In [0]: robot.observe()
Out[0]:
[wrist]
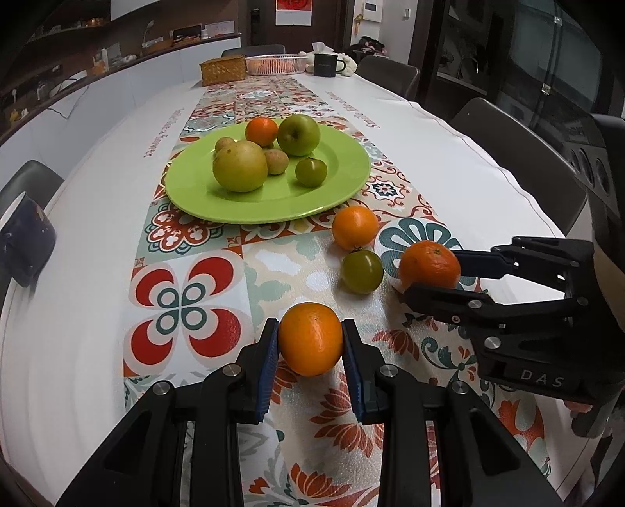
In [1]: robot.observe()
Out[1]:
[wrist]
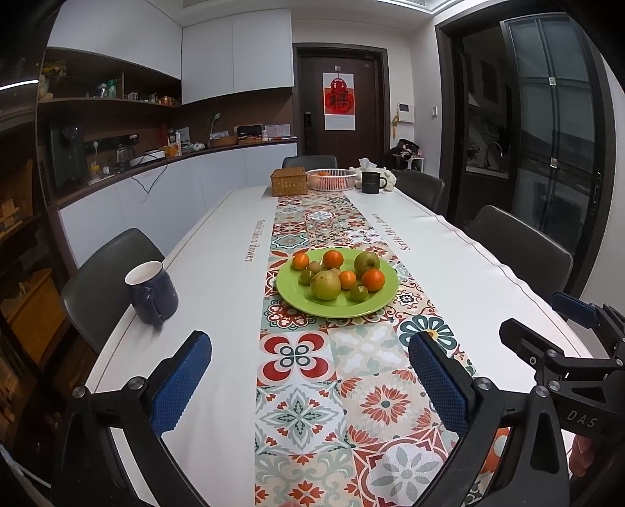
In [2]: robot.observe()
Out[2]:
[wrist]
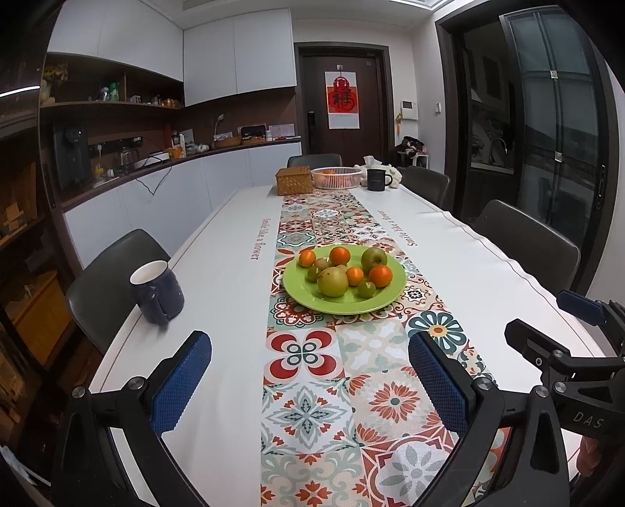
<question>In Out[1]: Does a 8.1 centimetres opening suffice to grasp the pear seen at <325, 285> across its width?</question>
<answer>yes</answer>
